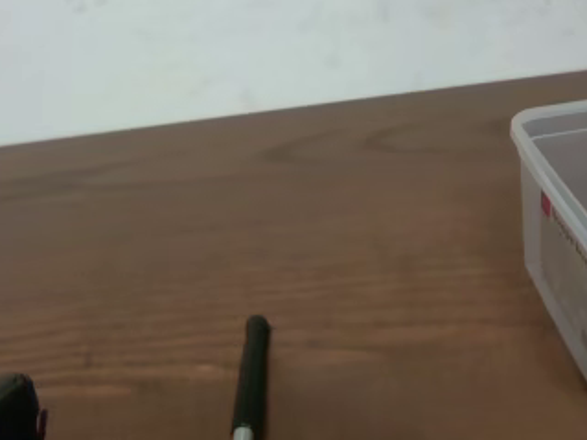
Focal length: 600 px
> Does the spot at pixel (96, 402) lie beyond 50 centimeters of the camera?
No
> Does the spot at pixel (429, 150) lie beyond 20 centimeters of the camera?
Yes
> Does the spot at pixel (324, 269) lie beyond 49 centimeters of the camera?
No
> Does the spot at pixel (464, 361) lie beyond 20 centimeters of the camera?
Yes
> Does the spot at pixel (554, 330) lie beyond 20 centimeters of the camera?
Yes
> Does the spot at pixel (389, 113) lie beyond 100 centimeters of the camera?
No
